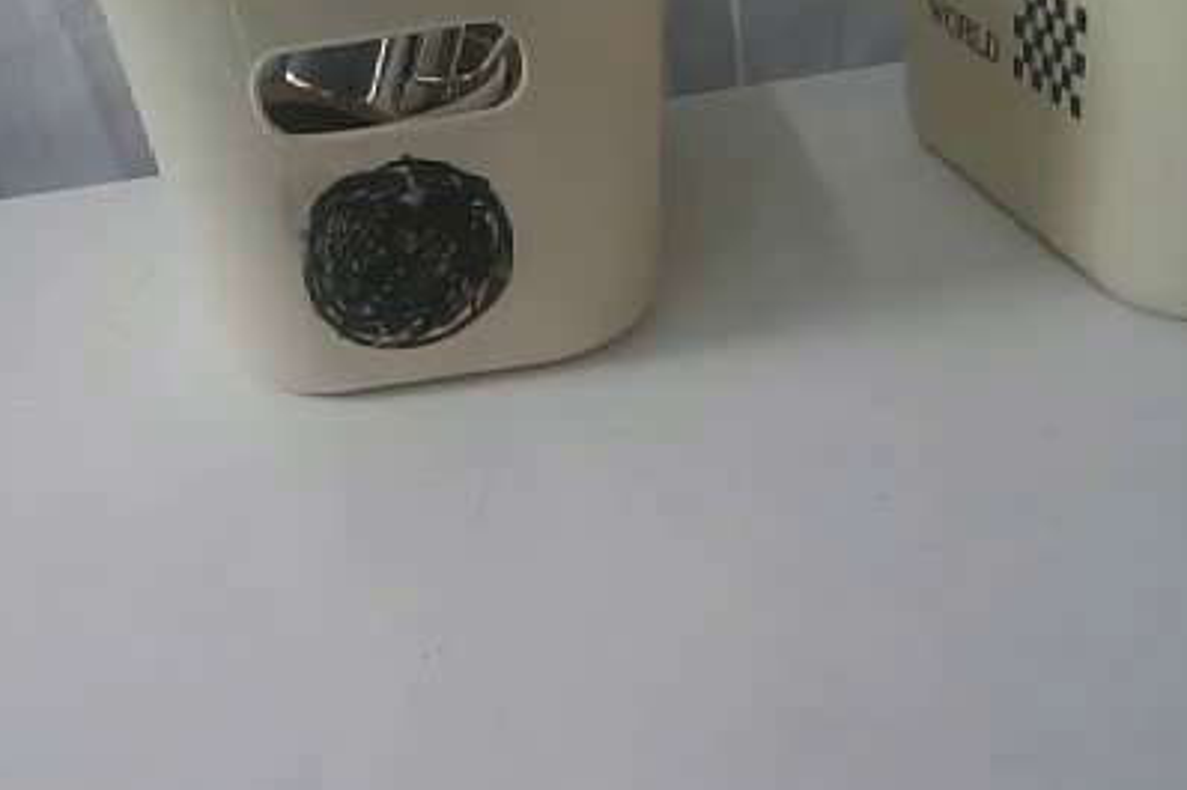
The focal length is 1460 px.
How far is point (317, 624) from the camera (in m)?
0.407
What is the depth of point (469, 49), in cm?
43.8
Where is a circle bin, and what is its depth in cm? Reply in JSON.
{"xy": [526, 147], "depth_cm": 44.0}
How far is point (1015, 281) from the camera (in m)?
0.510
